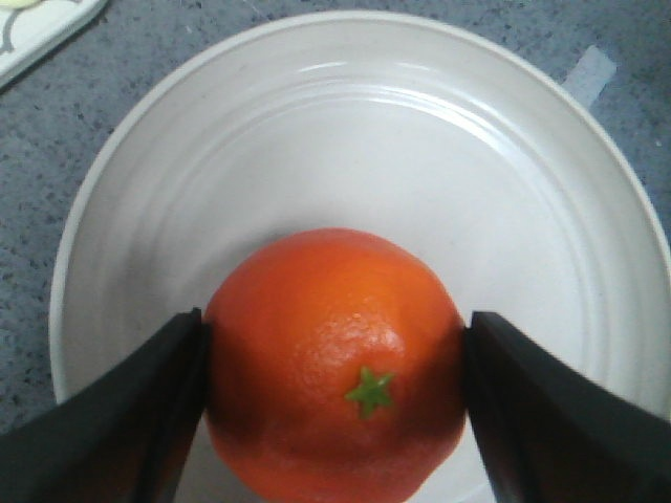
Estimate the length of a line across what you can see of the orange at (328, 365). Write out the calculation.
Real size ≈ 5.4 cm
Endpoints: (211, 367), (461, 364)
Size in pixels = √((461 - 211)² + (367 - 364)²) = 250 px
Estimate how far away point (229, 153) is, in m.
0.184
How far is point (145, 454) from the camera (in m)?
0.085
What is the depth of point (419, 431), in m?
0.104
